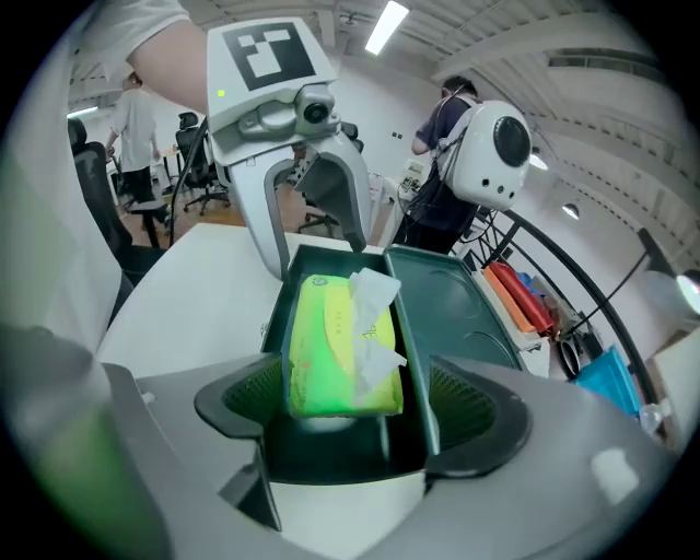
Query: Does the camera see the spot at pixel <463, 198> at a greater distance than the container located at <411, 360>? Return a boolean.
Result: True
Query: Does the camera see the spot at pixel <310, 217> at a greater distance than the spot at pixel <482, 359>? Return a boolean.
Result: True
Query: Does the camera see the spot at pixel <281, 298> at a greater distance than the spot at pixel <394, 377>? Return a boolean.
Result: True
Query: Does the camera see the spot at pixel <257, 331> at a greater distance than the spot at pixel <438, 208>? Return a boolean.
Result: False
